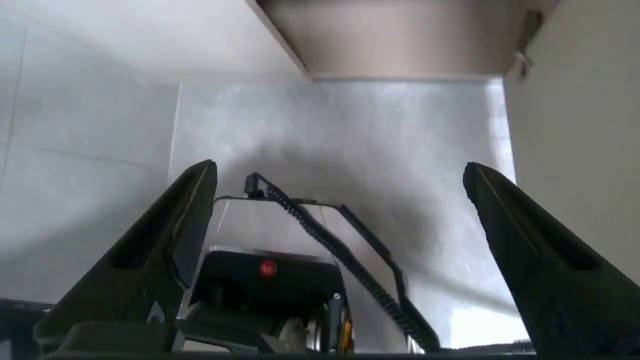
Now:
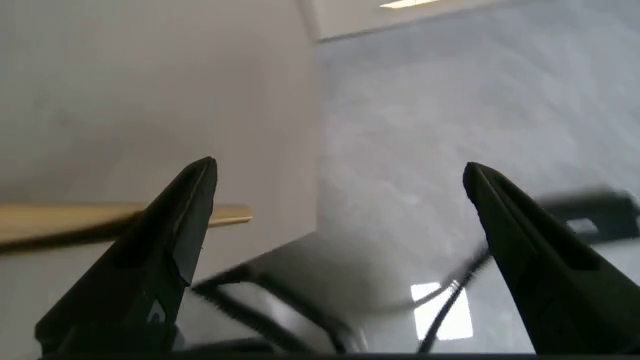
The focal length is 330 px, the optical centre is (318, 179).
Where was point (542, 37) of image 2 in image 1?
out of view
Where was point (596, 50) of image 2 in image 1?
out of view
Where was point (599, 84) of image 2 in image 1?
out of view
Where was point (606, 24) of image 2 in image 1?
out of view
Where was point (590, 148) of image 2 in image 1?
out of view
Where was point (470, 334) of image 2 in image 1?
out of view
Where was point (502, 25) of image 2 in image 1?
out of view
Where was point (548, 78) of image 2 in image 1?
out of view
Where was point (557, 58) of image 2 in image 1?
out of view
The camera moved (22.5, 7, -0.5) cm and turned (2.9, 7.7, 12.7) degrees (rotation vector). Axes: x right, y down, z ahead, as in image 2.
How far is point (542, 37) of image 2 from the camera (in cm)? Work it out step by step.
Same point in image 1: out of view, so can't triangulate
Depth by eye ~ 71.8 cm
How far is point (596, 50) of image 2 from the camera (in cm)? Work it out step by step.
Same point in image 1: out of view, so can't triangulate
Depth by eye ~ 70.0 cm
